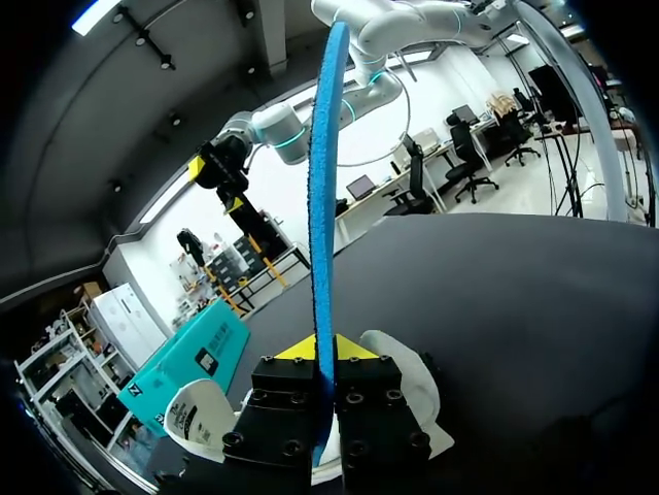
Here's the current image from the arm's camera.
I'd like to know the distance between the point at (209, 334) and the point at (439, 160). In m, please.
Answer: 3.743 meters
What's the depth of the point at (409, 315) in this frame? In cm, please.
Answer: 29.5 centimeters
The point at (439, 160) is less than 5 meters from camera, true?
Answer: Yes
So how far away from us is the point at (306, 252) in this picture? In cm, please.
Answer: 309.7 centimeters
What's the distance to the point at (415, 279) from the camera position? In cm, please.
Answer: 36.6 centimeters
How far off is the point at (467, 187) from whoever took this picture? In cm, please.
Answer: 244.1 centimeters
